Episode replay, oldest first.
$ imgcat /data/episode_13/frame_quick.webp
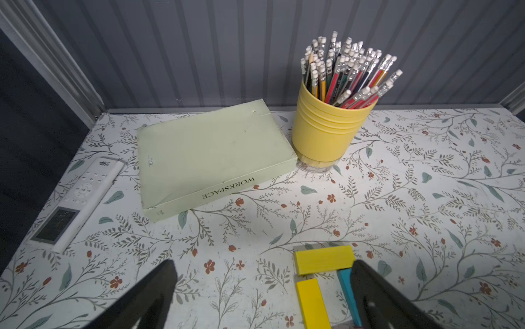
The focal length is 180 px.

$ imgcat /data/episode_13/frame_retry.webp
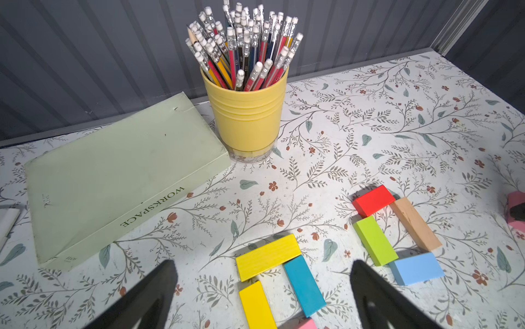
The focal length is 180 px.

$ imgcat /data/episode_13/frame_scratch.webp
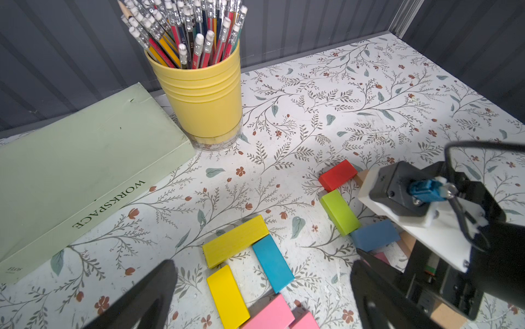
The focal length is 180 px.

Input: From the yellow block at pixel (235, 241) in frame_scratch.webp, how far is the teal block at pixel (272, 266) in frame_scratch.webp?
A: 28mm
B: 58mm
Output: B: 58mm
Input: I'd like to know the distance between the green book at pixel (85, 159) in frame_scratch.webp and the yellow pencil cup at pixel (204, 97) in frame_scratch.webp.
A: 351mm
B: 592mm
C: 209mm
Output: C: 209mm
